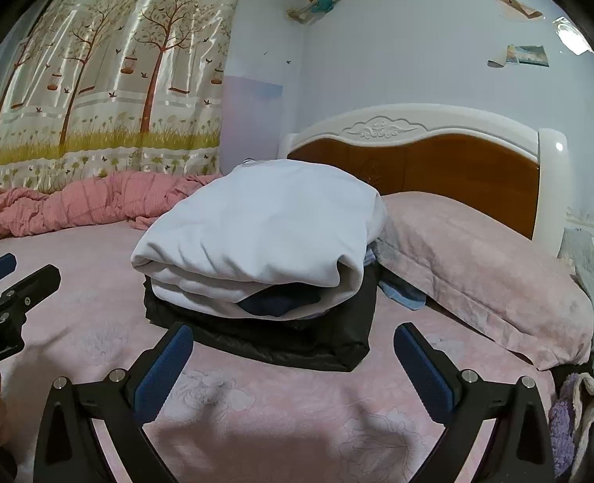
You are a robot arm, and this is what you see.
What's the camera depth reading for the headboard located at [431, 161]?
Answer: about 69.3 cm
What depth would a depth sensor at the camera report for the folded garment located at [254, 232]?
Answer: about 18.8 cm
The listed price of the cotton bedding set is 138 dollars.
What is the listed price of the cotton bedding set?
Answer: 138 dollars
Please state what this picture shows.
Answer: The picture shows a robotic gripper positioned before a stack of folded fabric items on a bed.
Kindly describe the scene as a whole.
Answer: The scene is a bedroom in which a bed with pale pink bedding holds a pile of folded white and dark fabric items. A white and brown headboard stands behind a pinkish pillow on the right, while a patterned curtain with trees hangs on the left. Dark gripper fingers with blue pads are visible in the foreground.
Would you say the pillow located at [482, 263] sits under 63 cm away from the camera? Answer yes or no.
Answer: yes
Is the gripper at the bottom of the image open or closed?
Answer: The gripper is open.
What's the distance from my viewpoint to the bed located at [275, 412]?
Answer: about 16.6 cm
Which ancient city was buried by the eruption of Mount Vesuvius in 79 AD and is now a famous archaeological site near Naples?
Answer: Pompeii
